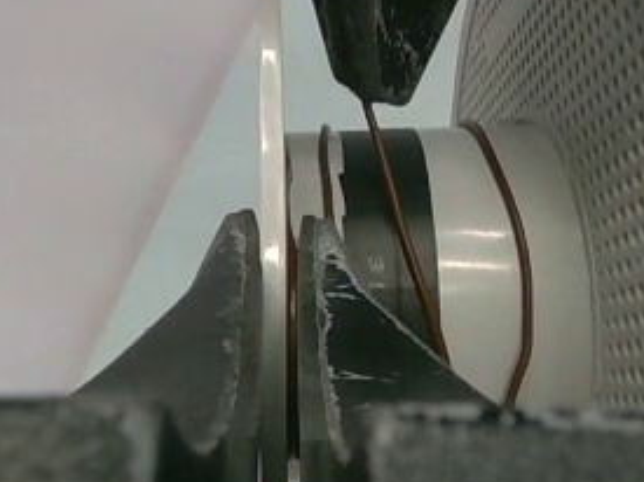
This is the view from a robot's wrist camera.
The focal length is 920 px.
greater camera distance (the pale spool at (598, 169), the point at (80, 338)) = The point at (80, 338)
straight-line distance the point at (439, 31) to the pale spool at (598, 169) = 4.3 centimetres
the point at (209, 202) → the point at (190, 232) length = 2.9 centimetres
